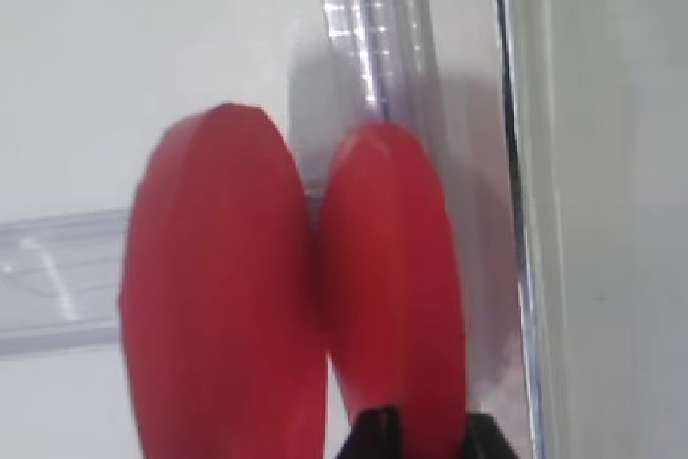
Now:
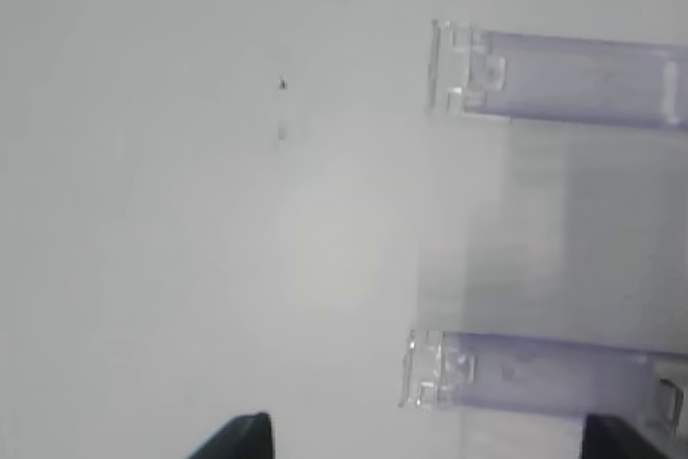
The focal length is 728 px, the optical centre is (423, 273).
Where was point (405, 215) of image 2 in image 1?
out of view
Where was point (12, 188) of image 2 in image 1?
out of view
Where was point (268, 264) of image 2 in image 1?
out of view
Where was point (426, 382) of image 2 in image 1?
out of view
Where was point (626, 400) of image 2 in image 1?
out of view
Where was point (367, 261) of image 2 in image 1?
out of view
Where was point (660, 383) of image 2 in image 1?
out of view
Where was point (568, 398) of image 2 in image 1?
out of view
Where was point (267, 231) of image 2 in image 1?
out of view
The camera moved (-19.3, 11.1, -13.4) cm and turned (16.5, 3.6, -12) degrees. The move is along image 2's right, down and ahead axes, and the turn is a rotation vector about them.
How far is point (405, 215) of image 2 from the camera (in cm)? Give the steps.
Same point in image 1: out of view, so can't triangulate
Depth ~ 31.6 cm
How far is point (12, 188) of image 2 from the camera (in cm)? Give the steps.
Same point in image 1: out of view, so can't triangulate
Depth ~ 32.6 cm
